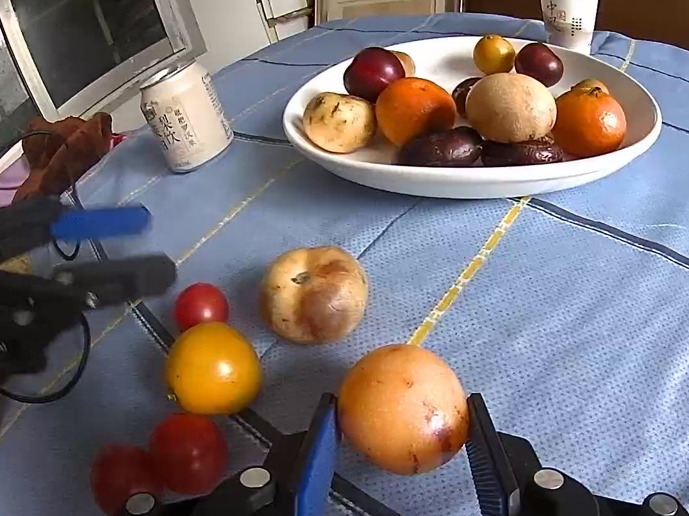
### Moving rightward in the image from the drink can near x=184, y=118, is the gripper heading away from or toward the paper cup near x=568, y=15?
toward

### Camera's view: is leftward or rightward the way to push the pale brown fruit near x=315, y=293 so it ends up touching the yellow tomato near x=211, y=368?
leftward

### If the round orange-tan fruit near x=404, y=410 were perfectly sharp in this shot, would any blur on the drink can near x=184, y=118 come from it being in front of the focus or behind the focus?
behind the focus

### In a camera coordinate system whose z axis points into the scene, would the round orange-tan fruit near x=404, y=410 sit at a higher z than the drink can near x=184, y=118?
no

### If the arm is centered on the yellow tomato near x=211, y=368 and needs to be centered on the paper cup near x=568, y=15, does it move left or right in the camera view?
right

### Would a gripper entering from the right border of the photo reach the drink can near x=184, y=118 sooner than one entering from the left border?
no

